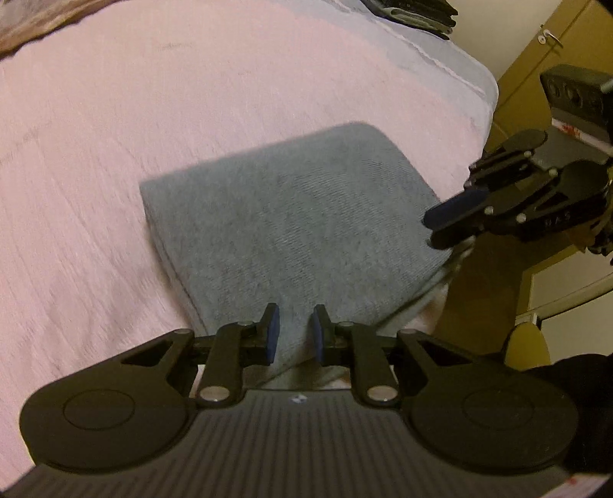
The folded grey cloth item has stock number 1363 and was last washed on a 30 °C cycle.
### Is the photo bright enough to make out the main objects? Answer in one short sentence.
Yes, the light is good enough to see the main objects clearly.

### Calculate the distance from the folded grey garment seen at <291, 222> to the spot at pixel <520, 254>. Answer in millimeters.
1642 mm.

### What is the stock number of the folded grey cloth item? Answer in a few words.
Stock number 1363

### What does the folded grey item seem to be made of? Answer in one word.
Fabric

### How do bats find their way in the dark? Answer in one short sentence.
Many bats make high-pitched calls and listen for the echoes.

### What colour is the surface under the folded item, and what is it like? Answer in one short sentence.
It is a pale pink, soft-looking cloth surface.

